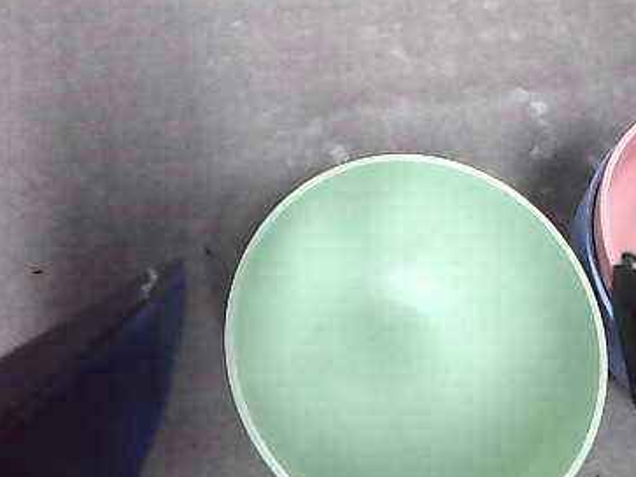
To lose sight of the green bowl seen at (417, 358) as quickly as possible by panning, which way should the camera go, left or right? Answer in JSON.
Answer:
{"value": "left"}
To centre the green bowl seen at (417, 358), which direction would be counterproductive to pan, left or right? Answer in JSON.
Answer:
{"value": "left"}
